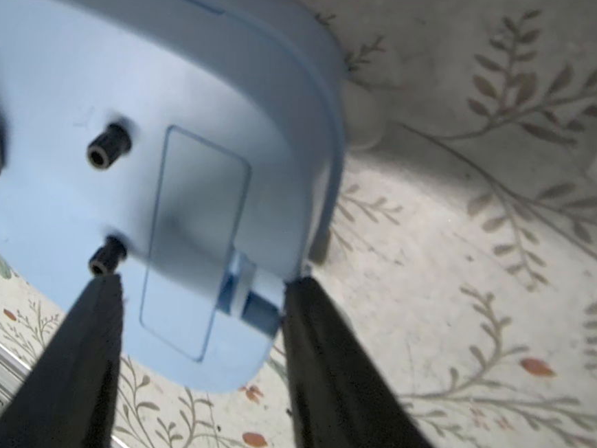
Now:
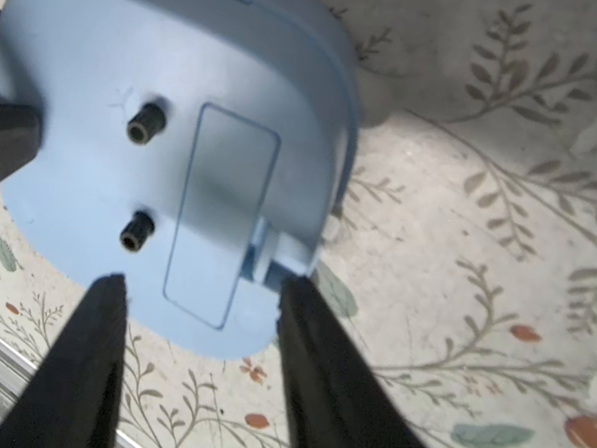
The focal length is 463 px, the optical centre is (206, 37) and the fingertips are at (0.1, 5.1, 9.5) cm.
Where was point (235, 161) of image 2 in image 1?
[205, 189]
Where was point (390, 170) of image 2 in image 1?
[386, 188]
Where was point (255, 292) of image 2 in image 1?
[232, 326]
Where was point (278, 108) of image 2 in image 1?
[247, 133]
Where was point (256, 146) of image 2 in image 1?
[226, 174]
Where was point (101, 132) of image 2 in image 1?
[66, 152]
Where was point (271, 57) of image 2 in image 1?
[237, 76]
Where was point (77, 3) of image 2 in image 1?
[33, 15]
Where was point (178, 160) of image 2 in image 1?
[146, 185]
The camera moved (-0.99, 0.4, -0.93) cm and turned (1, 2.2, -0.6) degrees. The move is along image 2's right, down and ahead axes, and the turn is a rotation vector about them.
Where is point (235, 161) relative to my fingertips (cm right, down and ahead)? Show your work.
Same point in image 1: (205, 189)
Lens distortion: small
Corrected for the turn = (205, 189) rotated by (-1, -2.2, 0.6) degrees = (186, 198)
Shift in x = 186 − 235 = -49 px
Pixels from centre = 186 − 206 = -20 px
Depth = (focal length × move right − pixels from centre × move ahead) / shift = (463 × (-0.99) − (-20) × (-0.93)) / (-49) = (-458.37 − 18.6) / (-49) = -476.97 / (-49) = 9.7 cm
Right of the camera ≈ 0.6 cm
Down from the camera ≈ 2.4 cm
Offset = (right, down, depth) − fingertips = (0.6, 2.4, 9.7) − (0.1, 5.1, 9.5) = (0.5, -2.7, 0.2) cm
Between the fingers? no
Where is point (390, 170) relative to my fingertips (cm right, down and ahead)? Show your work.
Same point in image 1: (386, 188)
Lens distortion: small
Corrected for the turn = (386, 188) rotated by (-1, -2.2, 0.6) degrees = (365, 197)
Shift in y = 197 − 170 = 27 px
Pixels from centre = 197 − 37 = 160 px
Depth = (focal length × move down − pixels from centre × move ahead) / shift = (463 × 0.4 − 160 × (-0.93)) / 27 = (185.2 − (-148.8)) / 27 = 334 / 27 = 12.4 cm
Right of the camera ≈ 4.9 cm
Down from the camera ≈ 3.3 cm
Offset = (right, down, depth) − fingertips = (4.9, 3.3, 12.4) − (0.1, 5.1, 9.5) = (4.8, -1.8, 2.9) cm
Between the fingers? no
